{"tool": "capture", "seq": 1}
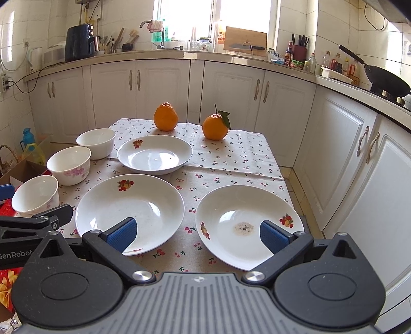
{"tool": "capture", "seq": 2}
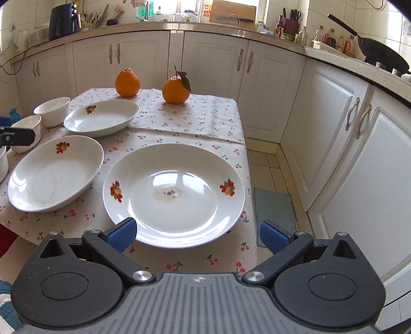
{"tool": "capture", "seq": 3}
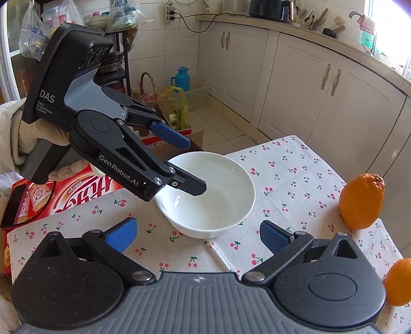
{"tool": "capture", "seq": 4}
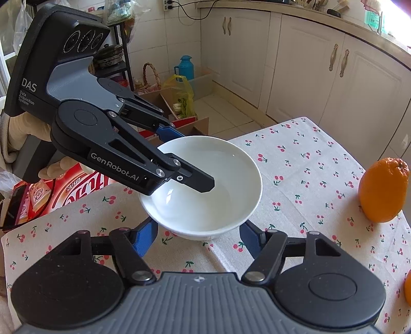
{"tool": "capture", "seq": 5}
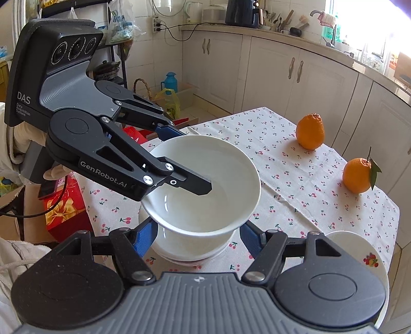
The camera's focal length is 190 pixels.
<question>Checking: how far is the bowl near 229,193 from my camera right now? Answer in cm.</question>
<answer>17.4 cm.</answer>
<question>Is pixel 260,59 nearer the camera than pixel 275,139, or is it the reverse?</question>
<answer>Pixel 275,139.</answer>
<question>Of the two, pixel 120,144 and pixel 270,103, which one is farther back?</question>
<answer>Pixel 270,103.</answer>
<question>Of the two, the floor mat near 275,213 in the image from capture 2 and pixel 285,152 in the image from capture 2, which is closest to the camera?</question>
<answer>The floor mat near 275,213 in the image from capture 2.</answer>
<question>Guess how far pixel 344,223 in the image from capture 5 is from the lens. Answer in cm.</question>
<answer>28.3 cm.</answer>
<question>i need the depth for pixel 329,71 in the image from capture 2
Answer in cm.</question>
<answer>64.9 cm.</answer>
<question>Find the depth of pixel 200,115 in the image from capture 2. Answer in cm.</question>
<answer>48.4 cm.</answer>
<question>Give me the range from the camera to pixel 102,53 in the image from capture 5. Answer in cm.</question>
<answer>122.0 cm.</answer>
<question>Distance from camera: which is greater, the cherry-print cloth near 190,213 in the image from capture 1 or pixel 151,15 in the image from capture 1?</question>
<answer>Pixel 151,15 in the image from capture 1.</answer>
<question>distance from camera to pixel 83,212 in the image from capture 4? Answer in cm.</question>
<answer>20.3 cm.</answer>
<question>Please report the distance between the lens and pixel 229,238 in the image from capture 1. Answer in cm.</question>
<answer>28.8 cm.</answer>
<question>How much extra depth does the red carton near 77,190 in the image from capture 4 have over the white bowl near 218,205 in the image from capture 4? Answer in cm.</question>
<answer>22.6 cm.</answer>
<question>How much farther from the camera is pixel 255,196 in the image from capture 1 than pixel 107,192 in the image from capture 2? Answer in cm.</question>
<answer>13.7 cm.</answer>
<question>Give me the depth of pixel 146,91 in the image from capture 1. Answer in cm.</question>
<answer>117.3 cm.</answer>
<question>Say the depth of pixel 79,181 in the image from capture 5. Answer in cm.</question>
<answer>33.3 cm.</answer>
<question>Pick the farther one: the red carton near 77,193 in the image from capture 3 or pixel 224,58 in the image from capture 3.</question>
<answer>Pixel 224,58 in the image from capture 3.</answer>
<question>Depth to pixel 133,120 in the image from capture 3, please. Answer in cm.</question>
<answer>20.2 cm.</answer>
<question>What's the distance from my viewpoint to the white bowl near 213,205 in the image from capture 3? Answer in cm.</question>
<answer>25.3 cm.</answer>
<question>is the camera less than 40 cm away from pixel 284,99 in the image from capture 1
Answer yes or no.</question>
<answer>No.</answer>
